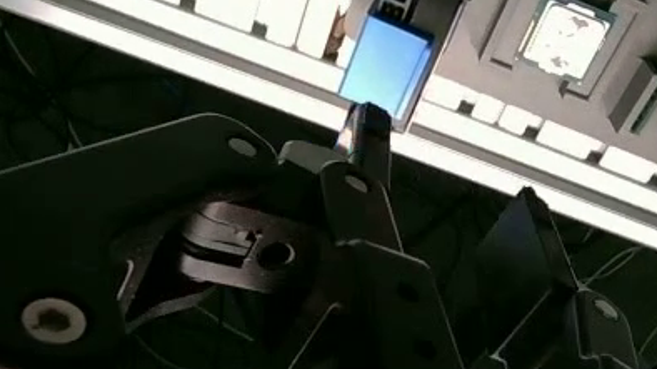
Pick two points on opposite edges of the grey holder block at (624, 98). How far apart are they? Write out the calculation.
Physical span ≈ 3.3 cm
Edge pixels: (609, 120), (649, 67)
Apparent span = sqrt((649 - 609)^2 + (120 - 67)^2) = 66 px
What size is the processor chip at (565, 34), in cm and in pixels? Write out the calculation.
Physical span ≈ 3.4 cm
Edge pixels: (550, 71), (579, 4)
Apparent span = sqrt((579 - 550)^2 + (71 - 4)^2) = 73 px
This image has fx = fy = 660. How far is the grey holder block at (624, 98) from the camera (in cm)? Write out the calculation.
Depth = focal length * physical span / apparent span = 660 * 3.3 / 66 = 33.0 cm
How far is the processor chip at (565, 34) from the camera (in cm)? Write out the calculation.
Depth = focal length * physical span / apparent span = 660 * 3.4 / 73 = 30.7 cm
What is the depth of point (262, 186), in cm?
10.9
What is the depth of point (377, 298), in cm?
8.8
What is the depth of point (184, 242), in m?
0.104
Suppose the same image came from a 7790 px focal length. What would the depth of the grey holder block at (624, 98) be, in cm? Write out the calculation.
Depth = focal length * physical span / apparent span = 7790 * 3.3 / 66 = 389.5 cm
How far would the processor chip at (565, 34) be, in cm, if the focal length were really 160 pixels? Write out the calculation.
Depth = focal length * physical span / apparent span = 160 * 3.4 / 73 = 7.5 cm
